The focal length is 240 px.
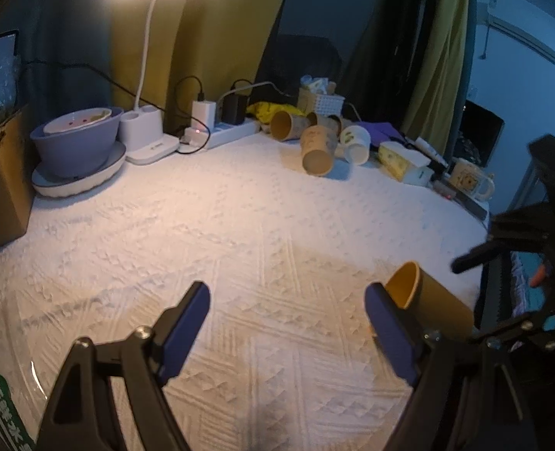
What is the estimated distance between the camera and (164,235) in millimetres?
223

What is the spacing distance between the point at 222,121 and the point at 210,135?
88 millimetres

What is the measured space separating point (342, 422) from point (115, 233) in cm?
26.6

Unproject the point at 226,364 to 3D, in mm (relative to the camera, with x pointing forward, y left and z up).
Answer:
(140, 36, -95)

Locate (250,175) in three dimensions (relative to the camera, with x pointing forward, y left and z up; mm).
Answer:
(357, 41, 76)

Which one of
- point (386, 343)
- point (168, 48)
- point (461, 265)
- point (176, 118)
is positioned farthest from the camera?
point (176, 118)

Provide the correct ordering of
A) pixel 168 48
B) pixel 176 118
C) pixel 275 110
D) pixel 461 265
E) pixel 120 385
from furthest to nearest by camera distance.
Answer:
pixel 275 110
pixel 176 118
pixel 168 48
pixel 461 265
pixel 120 385

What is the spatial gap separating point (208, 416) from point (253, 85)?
0.535 meters

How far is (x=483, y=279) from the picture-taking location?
0.256 m

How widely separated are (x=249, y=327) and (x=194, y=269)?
73 millimetres

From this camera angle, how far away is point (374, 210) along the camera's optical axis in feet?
1.121

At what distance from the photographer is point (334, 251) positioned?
0.837 feet

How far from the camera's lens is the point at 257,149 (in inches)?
17.66

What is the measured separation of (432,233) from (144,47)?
53.9cm

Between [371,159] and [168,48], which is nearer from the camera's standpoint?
[168,48]

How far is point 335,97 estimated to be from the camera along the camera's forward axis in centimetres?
54.3

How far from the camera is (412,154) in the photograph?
436 mm

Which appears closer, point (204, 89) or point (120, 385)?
point (120, 385)

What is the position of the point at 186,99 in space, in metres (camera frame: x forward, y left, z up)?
(0.400, 0.185, 0.250)

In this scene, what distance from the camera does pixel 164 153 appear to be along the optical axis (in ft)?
1.180

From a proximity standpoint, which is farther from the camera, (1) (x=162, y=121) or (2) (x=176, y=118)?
(2) (x=176, y=118)

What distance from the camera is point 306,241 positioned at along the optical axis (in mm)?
261

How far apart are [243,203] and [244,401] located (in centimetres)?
22.6
